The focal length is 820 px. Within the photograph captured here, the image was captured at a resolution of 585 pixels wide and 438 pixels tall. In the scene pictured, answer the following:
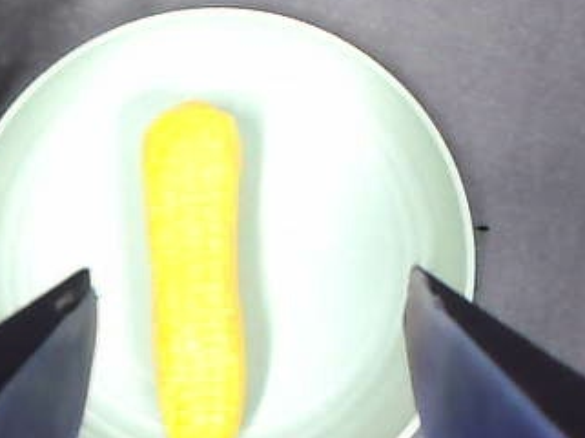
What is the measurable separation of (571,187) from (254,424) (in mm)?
166

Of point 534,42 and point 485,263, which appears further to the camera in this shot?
point 534,42

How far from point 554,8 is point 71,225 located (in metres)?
0.237

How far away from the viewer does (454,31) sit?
37.2 cm

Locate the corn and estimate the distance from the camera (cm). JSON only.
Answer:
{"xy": [197, 280], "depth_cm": 30.2}

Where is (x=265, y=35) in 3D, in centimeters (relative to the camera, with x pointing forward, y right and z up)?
(34.4, -1.2, 7.8)

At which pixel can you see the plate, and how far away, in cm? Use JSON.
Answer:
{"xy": [385, 154], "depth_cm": 34.6}

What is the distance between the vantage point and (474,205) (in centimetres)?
35.5

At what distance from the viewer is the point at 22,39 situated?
1.183 feet

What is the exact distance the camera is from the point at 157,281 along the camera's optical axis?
305 mm

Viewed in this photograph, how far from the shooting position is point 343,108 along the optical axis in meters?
0.349

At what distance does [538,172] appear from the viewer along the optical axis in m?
0.360

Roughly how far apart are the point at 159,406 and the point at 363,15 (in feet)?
0.628

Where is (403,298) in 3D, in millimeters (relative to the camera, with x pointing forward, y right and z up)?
(341, 45, -32)

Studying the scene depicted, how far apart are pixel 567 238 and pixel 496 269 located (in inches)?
1.32

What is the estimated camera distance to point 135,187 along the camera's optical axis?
13.55 inches

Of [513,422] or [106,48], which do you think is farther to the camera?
[106,48]

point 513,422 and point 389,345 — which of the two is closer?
point 513,422

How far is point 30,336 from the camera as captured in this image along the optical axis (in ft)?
0.340
